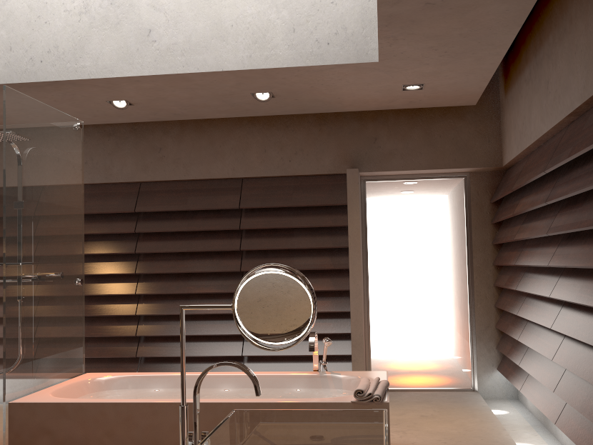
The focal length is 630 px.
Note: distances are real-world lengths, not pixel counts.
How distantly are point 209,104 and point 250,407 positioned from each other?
9.08ft

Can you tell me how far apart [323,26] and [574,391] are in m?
2.72

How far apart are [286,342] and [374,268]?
461cm

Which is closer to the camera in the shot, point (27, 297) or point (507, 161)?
point (27, 297)

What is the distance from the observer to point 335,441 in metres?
1.64

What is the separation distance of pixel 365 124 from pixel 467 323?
80.5 inches

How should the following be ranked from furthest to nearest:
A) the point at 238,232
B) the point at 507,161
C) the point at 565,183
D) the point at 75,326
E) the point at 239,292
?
1. the point at 238,232
2. the point at 507,161
3. the point at 75,326
4. the point at 565,183
5. the point at 239,292

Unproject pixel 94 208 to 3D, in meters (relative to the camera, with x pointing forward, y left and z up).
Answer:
(5.95, 1.88, 0.13)

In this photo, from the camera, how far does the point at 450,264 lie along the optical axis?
5.81 m

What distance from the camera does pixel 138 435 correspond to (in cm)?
327

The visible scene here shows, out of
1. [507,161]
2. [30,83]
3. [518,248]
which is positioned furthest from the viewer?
[507,161]

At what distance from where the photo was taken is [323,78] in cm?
450

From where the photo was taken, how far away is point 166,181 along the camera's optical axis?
6017 mm

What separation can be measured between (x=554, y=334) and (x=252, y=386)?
1.93 metres

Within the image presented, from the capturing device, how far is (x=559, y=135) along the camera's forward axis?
3948 mm

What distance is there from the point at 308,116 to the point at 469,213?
5.65 feet

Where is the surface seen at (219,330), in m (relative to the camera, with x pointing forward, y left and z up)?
(5.71, 0.69, -0.97)

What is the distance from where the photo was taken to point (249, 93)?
15.9 ft

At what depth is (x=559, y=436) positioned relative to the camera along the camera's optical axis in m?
4.30

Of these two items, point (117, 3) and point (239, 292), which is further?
point (117, 3)

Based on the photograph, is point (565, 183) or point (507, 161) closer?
point (565, 183)

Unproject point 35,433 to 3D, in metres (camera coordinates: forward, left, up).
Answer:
(3.35, 1.37, -1.11)

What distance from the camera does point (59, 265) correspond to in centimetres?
399
